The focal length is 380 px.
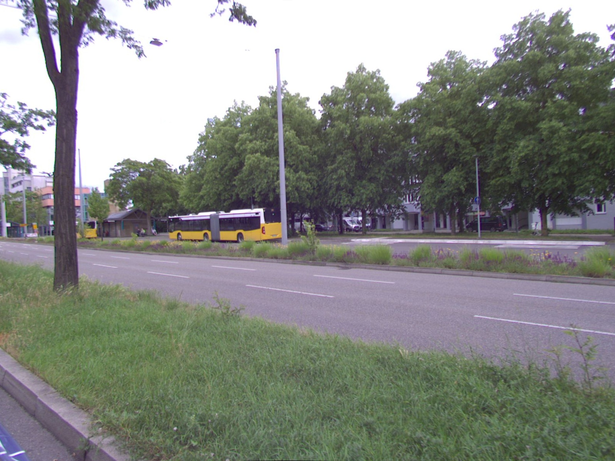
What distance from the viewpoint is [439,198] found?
3097cm

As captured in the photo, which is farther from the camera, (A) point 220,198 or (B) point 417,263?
(A) point 220,198

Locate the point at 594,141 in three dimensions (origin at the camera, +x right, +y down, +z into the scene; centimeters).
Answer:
(1726, -525, 2393)

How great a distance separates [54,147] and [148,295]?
410cm

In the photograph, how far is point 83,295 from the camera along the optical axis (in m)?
8.16

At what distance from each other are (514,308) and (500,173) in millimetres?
24035

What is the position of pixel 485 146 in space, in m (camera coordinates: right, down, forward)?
(13.66, -6.30, 30.14)

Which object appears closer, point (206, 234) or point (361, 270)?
point (361, 270)

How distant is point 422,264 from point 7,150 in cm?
2498

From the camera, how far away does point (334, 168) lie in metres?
36.6

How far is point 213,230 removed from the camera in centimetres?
3821

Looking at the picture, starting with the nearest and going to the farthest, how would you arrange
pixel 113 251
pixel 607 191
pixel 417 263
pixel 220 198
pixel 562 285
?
pixel 562 285 < pixel 417 263 < pixel 607 191 < pixel 113 251 < pixel 220 198

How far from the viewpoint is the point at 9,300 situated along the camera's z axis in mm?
6560

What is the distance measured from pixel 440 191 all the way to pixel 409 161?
12.0 ft

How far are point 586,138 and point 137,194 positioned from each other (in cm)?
5473

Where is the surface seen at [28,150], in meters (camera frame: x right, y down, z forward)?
(-17.51, -4.89, 23.24)

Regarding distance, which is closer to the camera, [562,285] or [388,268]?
[562,285]

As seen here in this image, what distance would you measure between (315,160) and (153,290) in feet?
88.4

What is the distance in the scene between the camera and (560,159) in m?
25.0

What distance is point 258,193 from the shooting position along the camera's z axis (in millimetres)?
36122

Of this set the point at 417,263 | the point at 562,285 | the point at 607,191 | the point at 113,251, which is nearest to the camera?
the point at 562,285

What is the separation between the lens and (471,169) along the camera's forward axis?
30.2 m

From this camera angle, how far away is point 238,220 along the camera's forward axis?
35008 mm
